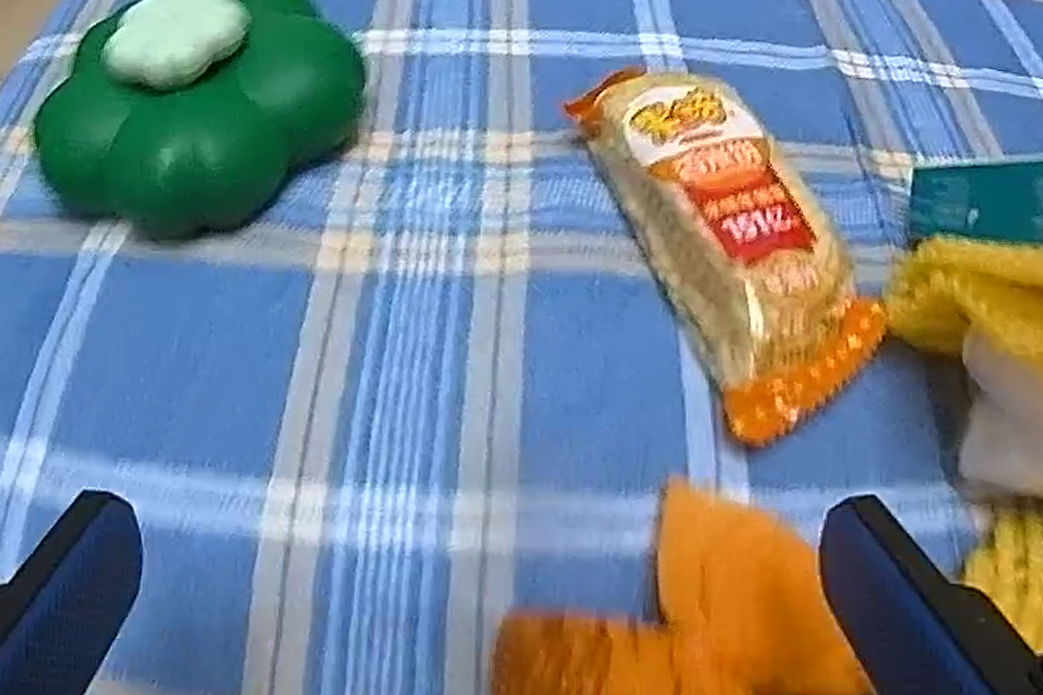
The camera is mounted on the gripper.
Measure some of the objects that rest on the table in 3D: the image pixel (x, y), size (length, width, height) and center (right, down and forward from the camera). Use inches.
packaged snack: [756, 269]; [3.8, 1.8, 0.9]; [1.9, -1.0, 7.3] in

